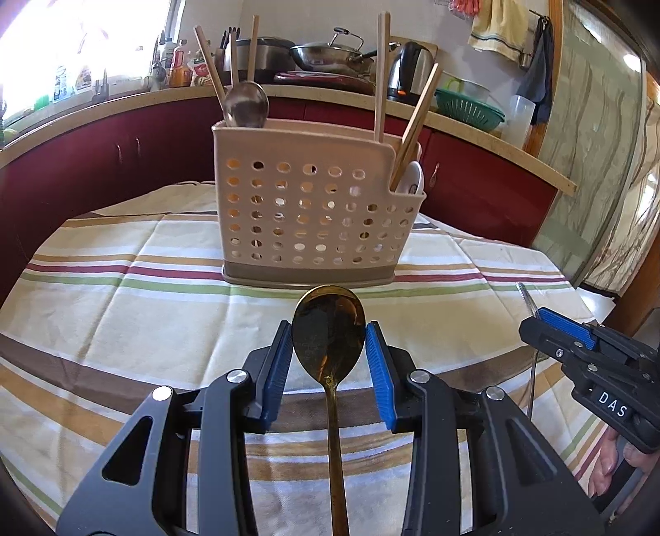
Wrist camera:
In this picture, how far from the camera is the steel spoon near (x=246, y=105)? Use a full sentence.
Seen from the camera, the steel spoon near (x=246, y=105) lies at a depth of 164 mm.
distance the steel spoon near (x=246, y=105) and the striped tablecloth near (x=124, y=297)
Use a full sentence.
In the real scene, the steel spoon near (x=246, y=105) and the striped tablecloth near (x=124, y=297) are separated by 211 mm, point to point.
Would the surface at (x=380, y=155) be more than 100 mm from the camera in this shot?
yes
